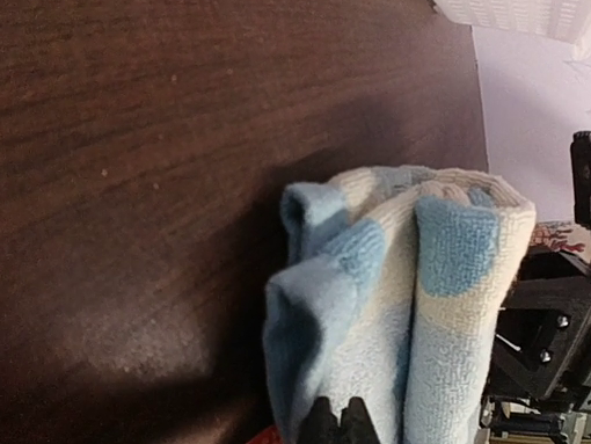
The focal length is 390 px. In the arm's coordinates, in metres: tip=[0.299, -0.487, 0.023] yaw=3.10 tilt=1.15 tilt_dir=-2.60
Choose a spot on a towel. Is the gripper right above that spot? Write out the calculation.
Towel: pixel (406, 255)
Going straight down, the gripper lands at: (291, 403)
Offset right in the picture ≈ 0.017 m
Offset up in the picture ≈ 0.042 m
Picture right, in the arm's axes = (cos(yaw), sin(yaw)) = (cos(3.10), sin(3.10)) = (-0.999, 0.042)
Picture up, in the arm's axes = (-sin(yaw), cos(yaw)) = (-0.042, -0.999)
Move = offset right × picture right + offset up × picture up = 0.017 × (-0.999, 0.042) + 0.042 × (-0.042, -0.999) = (-0.019, -0.041) m
New position = tip + move = (0.299, -0.487) + (-0.019, -0.041) = (0.280, -0.528) m
Length of the move = √((-0.019)² + (-0.041)²) = 0.045 m
Lined up (within 0.02 m)? 0.045 ≥ 0.02, so no
